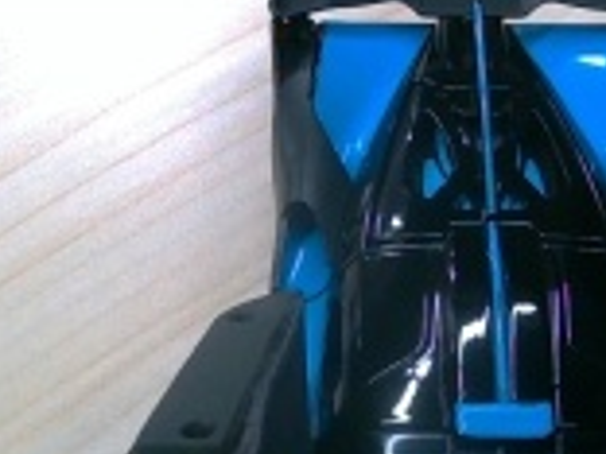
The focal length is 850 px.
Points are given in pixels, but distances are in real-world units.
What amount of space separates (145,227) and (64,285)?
0.059 ft

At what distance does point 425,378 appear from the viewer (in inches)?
3.49

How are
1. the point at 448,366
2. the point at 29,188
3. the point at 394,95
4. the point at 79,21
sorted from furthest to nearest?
1. the point at 79,21
2. the point at 29,188
3. the point at 394,95
4. the point at 448,366

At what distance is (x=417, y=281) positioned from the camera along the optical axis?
0.094 metres

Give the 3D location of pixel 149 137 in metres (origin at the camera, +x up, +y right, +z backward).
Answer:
(0.017, -0.029, -0.174)

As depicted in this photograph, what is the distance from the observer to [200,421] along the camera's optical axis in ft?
0.242

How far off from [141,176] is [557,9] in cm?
8.3

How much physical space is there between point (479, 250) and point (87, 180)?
97 millimetres

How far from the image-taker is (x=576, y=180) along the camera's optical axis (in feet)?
0.339

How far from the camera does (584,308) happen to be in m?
0.091

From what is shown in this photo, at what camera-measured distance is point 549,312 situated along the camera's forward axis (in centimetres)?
9.0

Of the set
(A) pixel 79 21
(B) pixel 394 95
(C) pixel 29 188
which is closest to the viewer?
(B) pixel 394 95

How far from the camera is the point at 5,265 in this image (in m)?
0.159

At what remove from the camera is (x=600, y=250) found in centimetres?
9.6

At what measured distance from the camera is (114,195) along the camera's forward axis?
6.55 inches

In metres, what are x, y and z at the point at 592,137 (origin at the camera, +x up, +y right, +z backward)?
(0.013, 0.041, -0.115)

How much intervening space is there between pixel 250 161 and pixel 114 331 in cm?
4.3

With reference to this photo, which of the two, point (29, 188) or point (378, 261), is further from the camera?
point (29, 188)

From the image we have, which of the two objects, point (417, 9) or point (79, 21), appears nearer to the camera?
point (417, 9)

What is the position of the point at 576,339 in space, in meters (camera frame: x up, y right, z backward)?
(-0.012, 0.030, -0.089)

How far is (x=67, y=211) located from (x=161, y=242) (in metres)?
0.020

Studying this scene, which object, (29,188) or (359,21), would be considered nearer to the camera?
(359,21)
